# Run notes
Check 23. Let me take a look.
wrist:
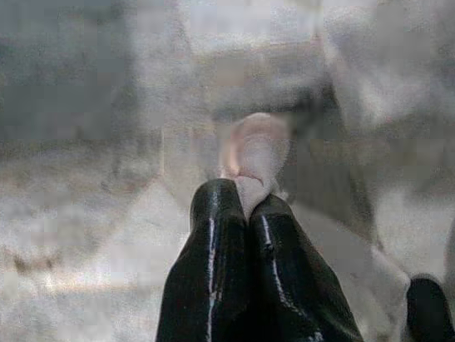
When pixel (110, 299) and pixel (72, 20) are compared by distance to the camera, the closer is pixel (110, 299).
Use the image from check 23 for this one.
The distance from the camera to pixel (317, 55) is 0.742 m.
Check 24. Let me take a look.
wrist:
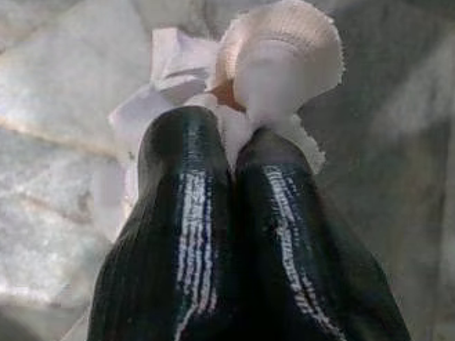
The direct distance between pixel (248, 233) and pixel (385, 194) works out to 0.631 m.
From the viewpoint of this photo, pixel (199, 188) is 0.066 m away.
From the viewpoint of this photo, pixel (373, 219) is 0.671 m away.
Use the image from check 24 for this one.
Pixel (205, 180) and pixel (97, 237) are 0.618 m apart.
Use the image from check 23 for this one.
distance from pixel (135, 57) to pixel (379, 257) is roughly 0.675 m
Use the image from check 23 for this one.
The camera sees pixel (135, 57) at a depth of 0.771 m.
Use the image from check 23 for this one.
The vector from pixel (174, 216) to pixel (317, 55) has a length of 0.466 m.
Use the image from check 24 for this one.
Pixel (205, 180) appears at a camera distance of 0.068 m.
